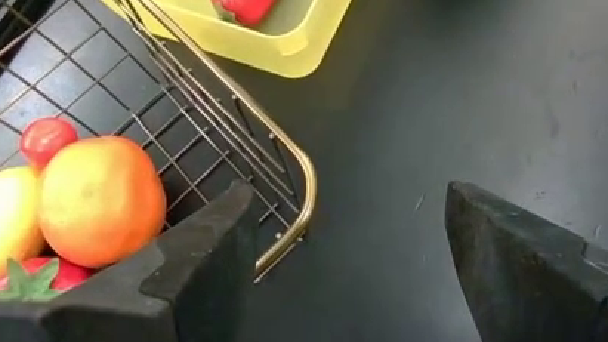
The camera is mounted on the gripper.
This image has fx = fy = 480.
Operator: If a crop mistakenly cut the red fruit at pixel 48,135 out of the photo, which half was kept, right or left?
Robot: Right.
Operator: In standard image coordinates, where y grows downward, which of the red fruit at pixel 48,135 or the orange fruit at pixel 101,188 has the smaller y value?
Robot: The red fruit.
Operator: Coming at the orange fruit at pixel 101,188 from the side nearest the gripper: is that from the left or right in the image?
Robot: Right.
